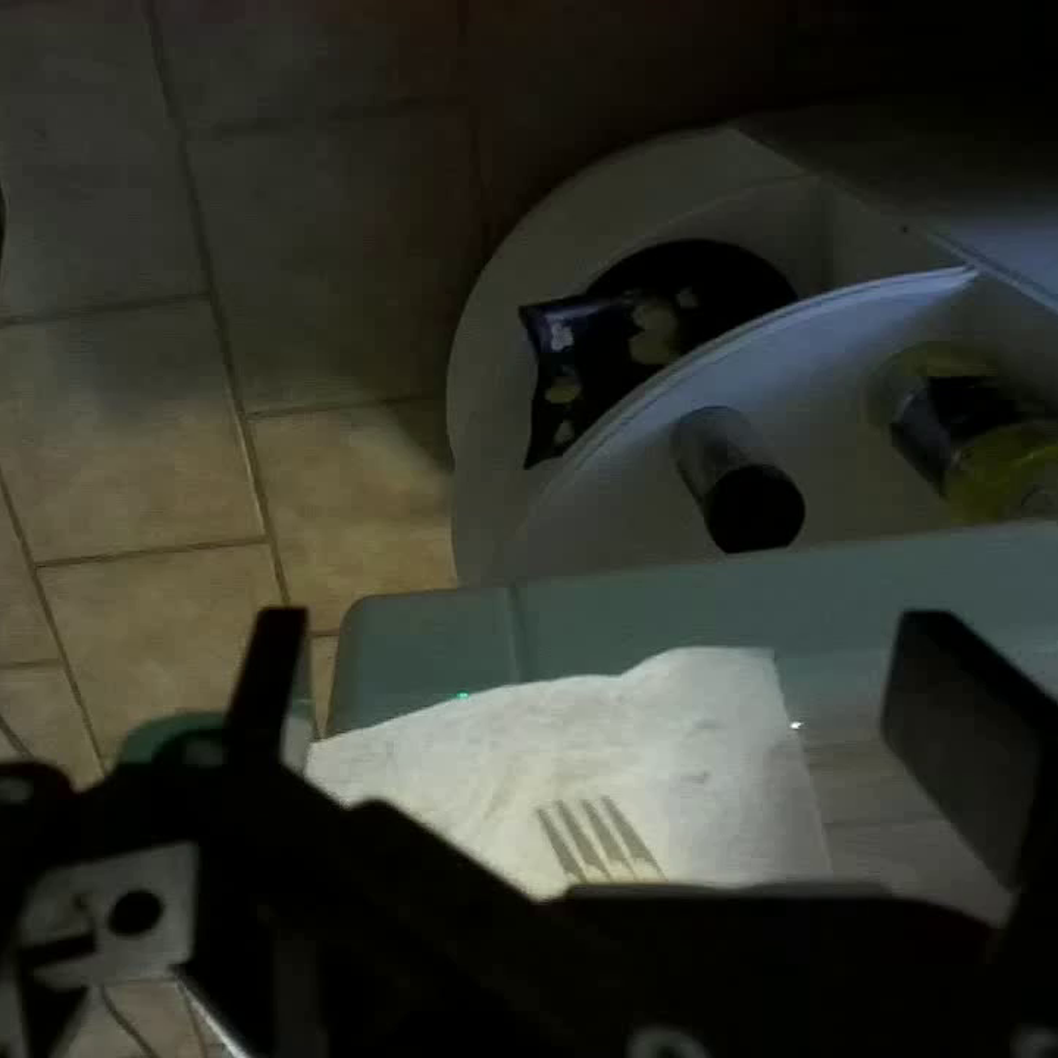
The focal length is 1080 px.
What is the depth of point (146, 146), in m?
1.106
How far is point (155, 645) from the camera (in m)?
1.406
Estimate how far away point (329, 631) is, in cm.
138.3
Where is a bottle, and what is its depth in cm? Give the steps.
Pixel: (991, 445)
Endpoints: (952, 508), (1034, 399)
Span in the image = sqrt((1034 - 952)^2 + (508 - 399)^2) = 136 px
True span ≈ 6.3 cm
Distance = focal length * true span / span in the image = 1080 * 6.3 / 136 = 50.0 cm
